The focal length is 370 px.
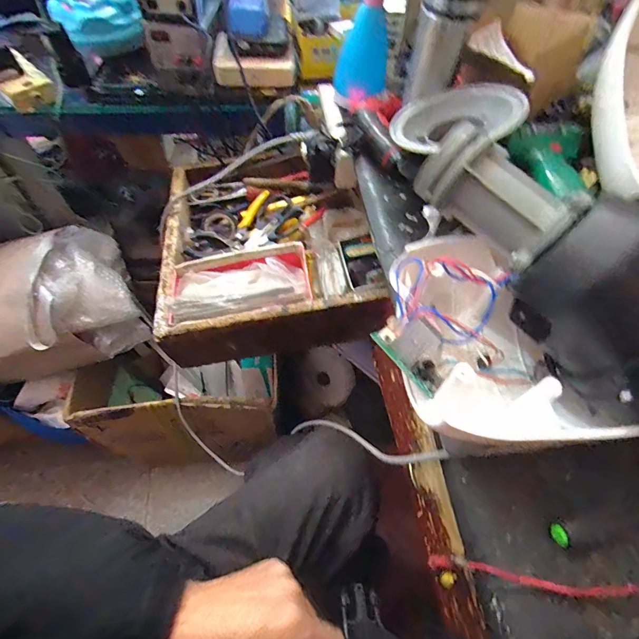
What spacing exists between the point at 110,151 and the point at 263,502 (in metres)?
0.800

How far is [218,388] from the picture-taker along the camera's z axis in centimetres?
109.3

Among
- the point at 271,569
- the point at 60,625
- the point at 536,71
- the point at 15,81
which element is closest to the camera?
the point at 60,625

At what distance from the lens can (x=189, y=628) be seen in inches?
10.69

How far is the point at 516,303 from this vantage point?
31.5 cm

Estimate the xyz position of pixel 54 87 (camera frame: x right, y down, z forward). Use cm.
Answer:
(-46.8, -41.0, 65.9)

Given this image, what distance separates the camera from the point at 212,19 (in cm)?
65.4

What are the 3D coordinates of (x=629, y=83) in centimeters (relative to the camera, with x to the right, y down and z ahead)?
(39.3, -30.0, 47.3)

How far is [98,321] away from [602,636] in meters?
0.871

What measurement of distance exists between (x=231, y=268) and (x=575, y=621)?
0.552 metres

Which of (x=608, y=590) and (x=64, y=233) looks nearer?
(x=608, y=590)

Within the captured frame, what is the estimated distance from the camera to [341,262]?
57.6 centimetres

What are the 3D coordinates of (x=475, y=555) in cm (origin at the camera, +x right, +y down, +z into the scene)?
(12.8, 19.4, 30.6)

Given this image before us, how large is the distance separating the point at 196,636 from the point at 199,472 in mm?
941

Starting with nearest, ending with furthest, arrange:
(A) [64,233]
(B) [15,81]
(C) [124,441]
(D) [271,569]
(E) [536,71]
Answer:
(D) [271,569] → (E) [536,71] → (B) [15,81] → (A) [64,233] → (C) [124,441]

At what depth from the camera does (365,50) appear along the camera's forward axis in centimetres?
57.7

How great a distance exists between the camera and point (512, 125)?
0.418 meters

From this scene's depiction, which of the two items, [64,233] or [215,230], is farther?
[64,233]

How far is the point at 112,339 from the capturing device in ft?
2.693

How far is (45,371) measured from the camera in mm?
819

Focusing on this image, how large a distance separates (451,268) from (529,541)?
0.757 ft

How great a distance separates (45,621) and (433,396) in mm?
321

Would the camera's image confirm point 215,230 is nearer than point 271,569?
No
